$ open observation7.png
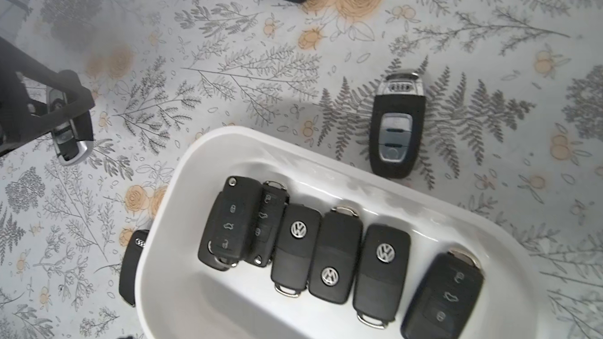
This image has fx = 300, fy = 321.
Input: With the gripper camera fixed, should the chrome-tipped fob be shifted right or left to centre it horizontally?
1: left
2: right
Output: 1
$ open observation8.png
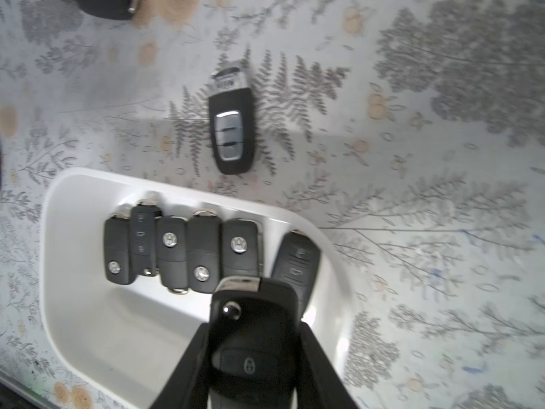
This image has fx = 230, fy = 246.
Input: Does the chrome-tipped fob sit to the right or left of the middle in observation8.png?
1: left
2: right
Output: 1
